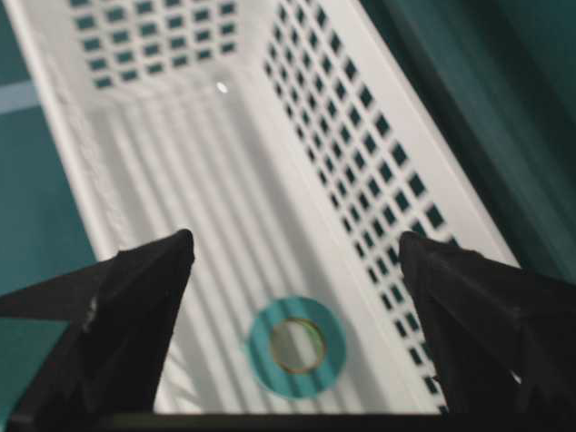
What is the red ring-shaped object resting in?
The ring-shaped object is teal rather than red, and it is resting in a white basket.

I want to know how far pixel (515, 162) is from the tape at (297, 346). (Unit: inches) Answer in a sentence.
The estimated distance from the tape at (297, 346) to pixel (515, 162) is 6.8 in.

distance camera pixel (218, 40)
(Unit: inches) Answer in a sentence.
In this image, the depth of pixel (218, 40) is roughly 14.0 in.

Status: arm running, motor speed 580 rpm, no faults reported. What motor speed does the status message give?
580 rpm

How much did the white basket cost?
Can't tell from the photo.

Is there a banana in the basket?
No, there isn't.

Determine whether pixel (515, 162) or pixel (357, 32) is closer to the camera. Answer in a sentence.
In the comparison between pixel (515, 162) and pixel (357, 32), the closer to the camera is pixel (357, 32).

